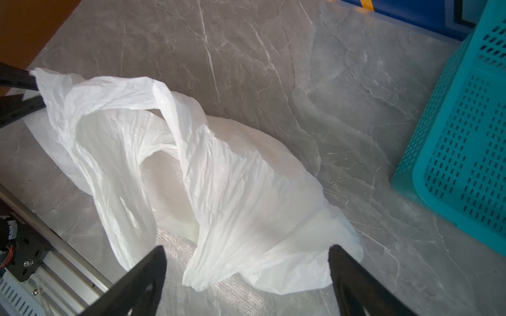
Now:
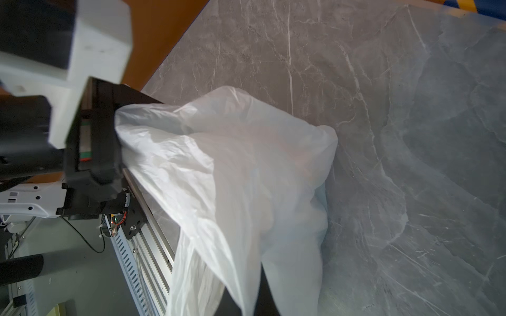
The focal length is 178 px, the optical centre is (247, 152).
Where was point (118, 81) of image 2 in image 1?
moved
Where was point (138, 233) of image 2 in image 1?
[40, 267]
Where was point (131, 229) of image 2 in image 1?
[26, 265]
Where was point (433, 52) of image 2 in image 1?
[317, 27]
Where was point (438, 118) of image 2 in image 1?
[329, 78]
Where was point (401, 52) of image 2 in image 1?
[297, 27]
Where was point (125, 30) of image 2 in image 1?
moved
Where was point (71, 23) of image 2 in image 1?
moved
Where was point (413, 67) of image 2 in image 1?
[306, 39]
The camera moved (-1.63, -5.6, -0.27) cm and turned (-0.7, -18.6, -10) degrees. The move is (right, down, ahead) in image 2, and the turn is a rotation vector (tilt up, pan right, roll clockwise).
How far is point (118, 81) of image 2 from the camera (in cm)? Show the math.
Match in image 1: it moved, so can't triangulate
Depth by eye ≈ 9.6 cm
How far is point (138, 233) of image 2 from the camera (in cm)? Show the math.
Match in image 1: (40, 267)
Lens distortion: small, but non-square pixels can throw off triangulation
Depth by eye ≈ 46.1 cm
